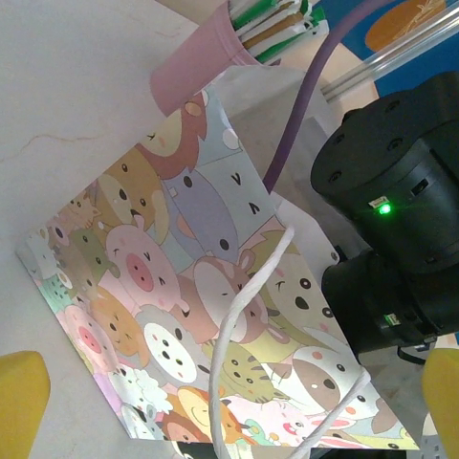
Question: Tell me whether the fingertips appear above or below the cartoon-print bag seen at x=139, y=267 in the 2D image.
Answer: below

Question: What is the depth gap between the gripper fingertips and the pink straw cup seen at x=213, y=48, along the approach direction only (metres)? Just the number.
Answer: 0.429

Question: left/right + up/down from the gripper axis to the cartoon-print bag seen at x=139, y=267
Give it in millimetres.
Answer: left by 57 and down by 48

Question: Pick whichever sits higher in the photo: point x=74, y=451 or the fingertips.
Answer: the fingertips

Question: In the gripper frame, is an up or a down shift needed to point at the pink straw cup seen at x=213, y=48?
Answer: up

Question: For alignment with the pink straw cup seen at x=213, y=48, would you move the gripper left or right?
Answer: left

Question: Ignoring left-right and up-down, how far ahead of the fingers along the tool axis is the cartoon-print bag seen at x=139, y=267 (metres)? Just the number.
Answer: 0.127

